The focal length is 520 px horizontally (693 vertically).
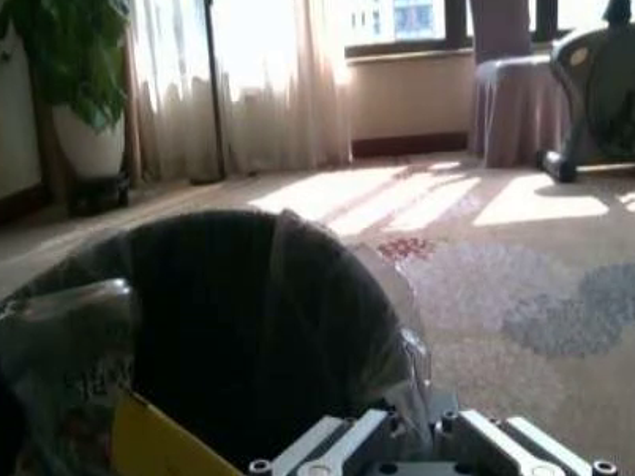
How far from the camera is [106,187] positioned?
2828mm

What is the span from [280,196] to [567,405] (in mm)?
1787

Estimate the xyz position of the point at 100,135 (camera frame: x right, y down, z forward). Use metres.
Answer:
(-1.065, -0.384, 2.713)

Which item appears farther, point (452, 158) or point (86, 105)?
point (452, 158)

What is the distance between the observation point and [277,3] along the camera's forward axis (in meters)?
3.134

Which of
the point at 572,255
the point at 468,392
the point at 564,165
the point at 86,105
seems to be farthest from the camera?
the point at 86,105

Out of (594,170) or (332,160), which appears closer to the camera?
(594,170)

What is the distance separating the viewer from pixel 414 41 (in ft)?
10.853

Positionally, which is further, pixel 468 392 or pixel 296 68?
pixel 296 68

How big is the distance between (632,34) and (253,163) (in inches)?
86.45

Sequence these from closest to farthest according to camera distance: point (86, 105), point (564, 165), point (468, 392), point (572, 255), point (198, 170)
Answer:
point (468, 392)
point (572, 255)
point (564, 165)
point (86, 105)
point (198, 170)

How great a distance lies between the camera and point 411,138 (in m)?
3.283

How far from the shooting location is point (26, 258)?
7.336 ft

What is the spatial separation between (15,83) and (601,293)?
297.6cm

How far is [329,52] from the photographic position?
3.146 m

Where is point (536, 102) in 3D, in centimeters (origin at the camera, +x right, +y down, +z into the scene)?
(117.6, -55.0, 263.4)

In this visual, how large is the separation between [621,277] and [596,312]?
0.222 metres

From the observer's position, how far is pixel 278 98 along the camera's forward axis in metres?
3.222

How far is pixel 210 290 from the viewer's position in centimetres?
25.7

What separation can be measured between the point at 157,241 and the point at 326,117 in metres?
3.030

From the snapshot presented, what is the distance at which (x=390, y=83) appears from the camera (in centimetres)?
324.1

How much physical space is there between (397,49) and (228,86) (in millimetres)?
1076

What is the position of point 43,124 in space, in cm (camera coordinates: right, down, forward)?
(-153.4, -48.4, 312.9)
